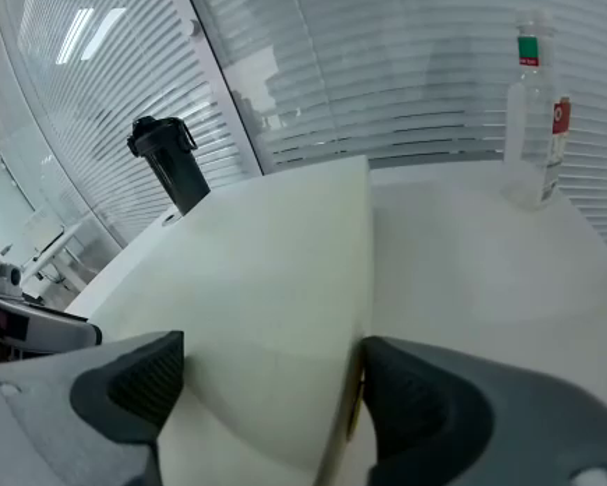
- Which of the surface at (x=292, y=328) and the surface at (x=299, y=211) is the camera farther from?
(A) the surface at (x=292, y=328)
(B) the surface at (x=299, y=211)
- (B)
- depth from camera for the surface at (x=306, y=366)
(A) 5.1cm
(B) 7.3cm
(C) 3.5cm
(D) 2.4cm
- (B)
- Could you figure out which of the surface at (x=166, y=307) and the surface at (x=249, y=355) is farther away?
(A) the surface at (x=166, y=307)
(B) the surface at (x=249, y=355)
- (A)
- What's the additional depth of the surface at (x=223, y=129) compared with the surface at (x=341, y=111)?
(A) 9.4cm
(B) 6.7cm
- (B)
